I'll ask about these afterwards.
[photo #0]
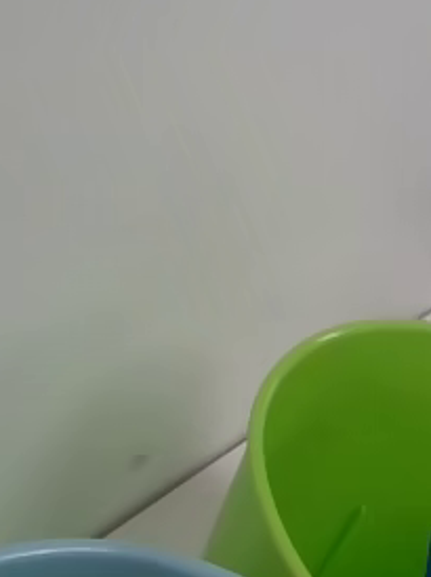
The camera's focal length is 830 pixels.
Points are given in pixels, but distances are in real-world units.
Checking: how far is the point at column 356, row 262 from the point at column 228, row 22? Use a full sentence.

The point at column 356, row 262 and the point at column 228, row 22 sit about 26.2 cm from each other.

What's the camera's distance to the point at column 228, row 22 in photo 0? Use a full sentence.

The camera is separated from the point at column 228, row 22 in photo 0 by 29.3 cm.

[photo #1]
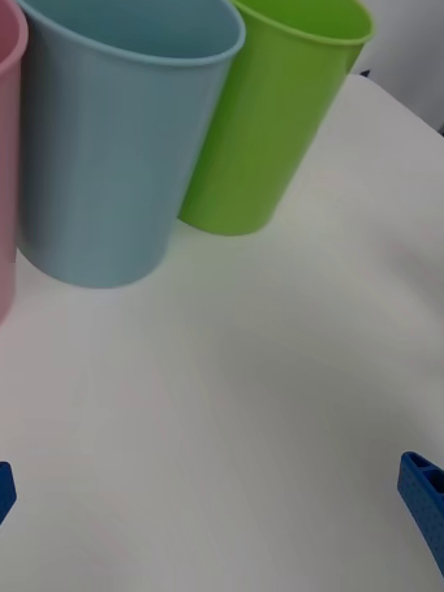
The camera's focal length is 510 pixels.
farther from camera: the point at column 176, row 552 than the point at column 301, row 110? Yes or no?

No.

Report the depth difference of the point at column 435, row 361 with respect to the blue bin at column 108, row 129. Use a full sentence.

In this image, the point at column 435, row 361 is behind the blue bin at column 108, row 129 by roughly 19.0 cm.

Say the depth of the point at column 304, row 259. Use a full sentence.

Relative to the camera, the point at column 304, row 259 sits at a depth of 58.0 cm.

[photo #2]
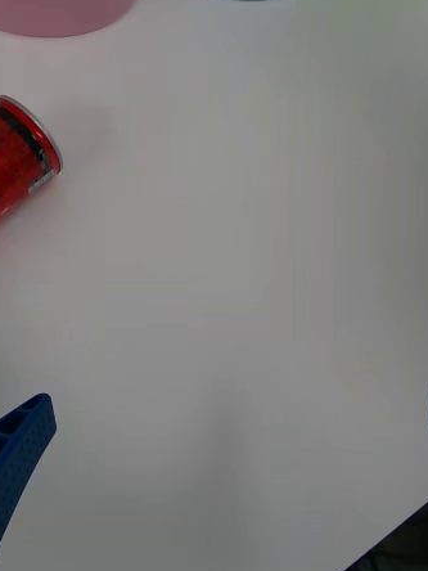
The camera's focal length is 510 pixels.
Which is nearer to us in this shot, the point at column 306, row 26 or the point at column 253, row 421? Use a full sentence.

Between the point at column 306, row 26 and the point at column 253, row 421, the one that comes first in depth is the point at column 253, row 421.

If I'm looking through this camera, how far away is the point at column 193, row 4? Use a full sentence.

The camera is separated from the point at column 193, row 4 by 39.5 cm.

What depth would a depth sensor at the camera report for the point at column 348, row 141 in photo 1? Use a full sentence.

Looking through the camera, the point at column 348, row 141 in photo 1 is about 78.0 cm away.

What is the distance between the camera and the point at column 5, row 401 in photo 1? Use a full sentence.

Looking through the camera, the point at column 5, row 401 in photo 1 is about 37.5 cm away.

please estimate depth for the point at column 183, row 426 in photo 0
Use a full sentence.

The point at column 183, row 426 in photo 0 sits 46.8 cm from the camera.

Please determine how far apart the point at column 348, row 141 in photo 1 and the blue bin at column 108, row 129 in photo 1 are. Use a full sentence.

The actual distance between the point at column 348, row 141 in photo 1 and the blue bin at column 108, row 129 in photo 1 is close to 52.5 cm.

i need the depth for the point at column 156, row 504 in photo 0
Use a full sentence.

In camera coordinates, the point at column 156, row 504 in photo 0 has a depth of 49.8 cm.

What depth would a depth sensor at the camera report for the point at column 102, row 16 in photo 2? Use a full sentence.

The camera is separated from the point at column 102, row 16 in photo 2 by 35.5 cm.

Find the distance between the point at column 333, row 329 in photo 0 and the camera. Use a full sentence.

Relative to the camera, the point at column 333, row 329 in photo 0 sits at a depth of 30.0 cm.

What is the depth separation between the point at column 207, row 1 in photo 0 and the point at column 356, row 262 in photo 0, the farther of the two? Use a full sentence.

Subtracting the depth of the point at column 207, row 1 in photo 0 from that of the point at column 356, row 262 in photo 0 gives 25.0 cm.

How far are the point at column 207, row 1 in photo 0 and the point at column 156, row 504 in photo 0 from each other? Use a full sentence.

The point at column 207, row 1 in photo 0 and the point at column 156, row 504 in photo 0 are 31.7 cm apart.

